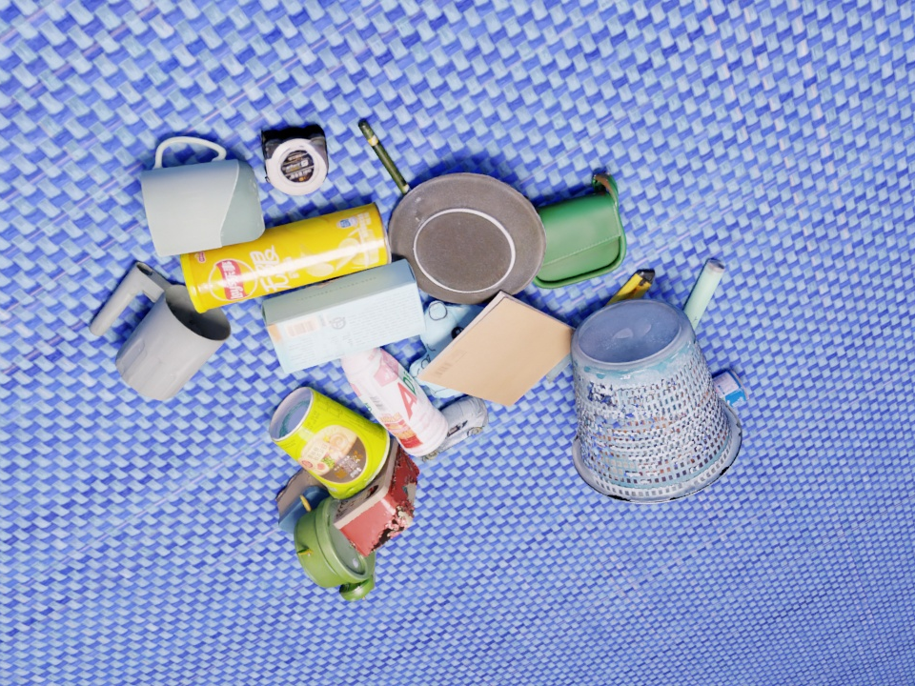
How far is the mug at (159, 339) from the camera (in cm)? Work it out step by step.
Opposite edges: (108, 298), (201, 367)
Real span across the view ≈ 12.6 cm
Span in the image = sqrt((201 - 108)^2 + (367 - 298)^2) = 116 px
Focal length ≈ 870 px
Depth = focal length * real span / span in the image = 870 * 12.6 / 116 = 94.5 cm
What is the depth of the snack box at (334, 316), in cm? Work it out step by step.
Opposite edges: (270, 339), (420, 295)
Real span across the view ≈ 17.6 cm
Span in the image = sqrt((420 - 270)^2 + (339 - 295)^2) = 156 px
Depth = focal length * real span / span in the image = 870 * 17.6 / 156 = 98.2 cm
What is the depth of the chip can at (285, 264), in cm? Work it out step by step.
Opposite edges: (184, 283), (385, 231)
Real span across the view ≈ 22.2 cm
Span in the image = sqrt((385 - 184)^2 + (283 - 231)^2) = 208 px
Depth = focal length * real span / span in the image = 870 * 22.2 / 208 = 92.9 cm
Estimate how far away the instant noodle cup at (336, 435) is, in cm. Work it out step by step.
Opposite edges: (285, 397), (375, 477)
Real span across the view ≈ 15.2 cm
Span in the image = sqrt((375 - 285)^2 + (477 - 397)^2) = 120 px
Depth = focal length * real span / span in the image = 870 * 15.2 / 120 = 110.2 cm
